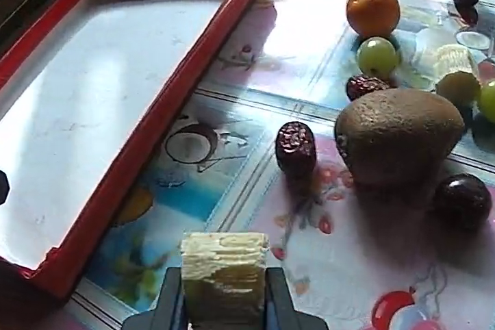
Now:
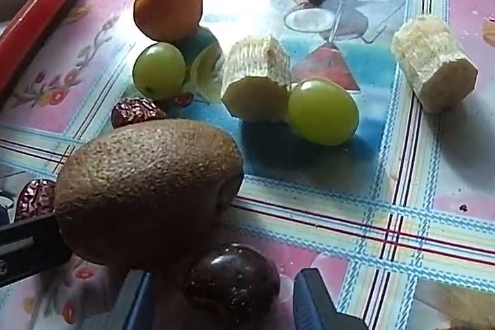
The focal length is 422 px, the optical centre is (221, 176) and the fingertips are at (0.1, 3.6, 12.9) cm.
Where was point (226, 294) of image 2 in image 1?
[470, 200]
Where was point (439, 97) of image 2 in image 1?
out of view
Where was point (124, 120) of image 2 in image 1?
[365, 88]
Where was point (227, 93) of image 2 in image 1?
[442, 80]
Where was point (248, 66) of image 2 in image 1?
[458, 64]
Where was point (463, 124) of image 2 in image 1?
out of view
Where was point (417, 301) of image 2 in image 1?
out of view
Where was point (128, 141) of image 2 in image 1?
[401, 97]
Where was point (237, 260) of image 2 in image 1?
[473, 182]
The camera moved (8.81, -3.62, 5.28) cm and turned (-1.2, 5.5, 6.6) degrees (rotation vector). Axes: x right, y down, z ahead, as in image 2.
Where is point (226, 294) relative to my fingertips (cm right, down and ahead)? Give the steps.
Match in image 1: (470, 200)
Lens distortion: too large to triangulate
Estimated depth ≈ 11.4 cm
Right of the camera = (x − centre x) × depth ÷ focal length = (226 − 221) × 11.4 ÷ 422 = 0.1 cm
Down from the camera = (y − centre y) × depth ÷ focal length = (294 − 176) × 11.4 ÷ 422 = 3.2 cm
From the fingertips = (right, down, depth) − fingertips = (0.1, 3.2, 11.4) − (0.1, 3.6, 12.9) = (0.0, -0.4, -1.5) cm
Between the fingers? yes
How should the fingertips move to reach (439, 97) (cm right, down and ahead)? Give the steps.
Match in image 1: out of view, so can't triangulate
Estimated depth ≈ 13.6 cm
Right of the camera ≈ 7.9 cm
Down from the camera ≈ -2.8 cm
From the fingertips = (right, down, depth) − fingertips = (7.9, -2.8, 13.6) − (0.1, 3.6, 12.9) = (7.8, -6.4, 0.7) cm
Between the fingers? no
